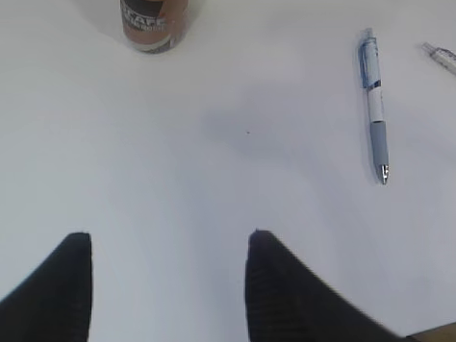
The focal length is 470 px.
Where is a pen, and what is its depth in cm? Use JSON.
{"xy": [367, 51], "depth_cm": 44.0}
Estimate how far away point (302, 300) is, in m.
0.086
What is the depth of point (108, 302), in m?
0.380
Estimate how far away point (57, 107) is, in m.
0.425
